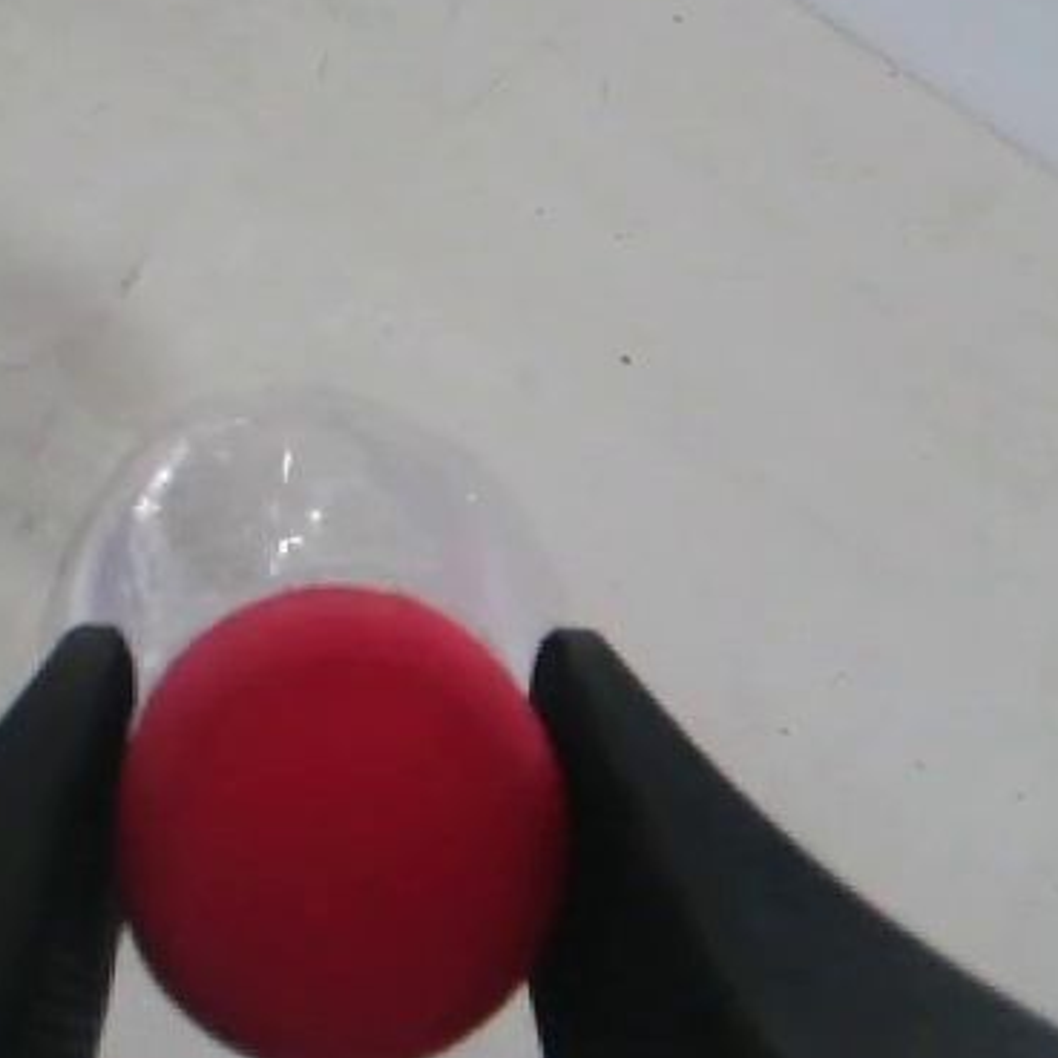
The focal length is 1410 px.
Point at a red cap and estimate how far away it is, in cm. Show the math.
Position in the image: (346, 817)
Endpoints: (119, 830), (564, 830)
Apparent span = 564 - 119 = 445 px
Actual span: about 2.9 cm
Distance from the camera = focal length * actual span / apparent span = 1410 * 2.9 / 445 = 9.2 cm
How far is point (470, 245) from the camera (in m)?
0.382
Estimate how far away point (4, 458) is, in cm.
32.5
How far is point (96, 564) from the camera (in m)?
0.319
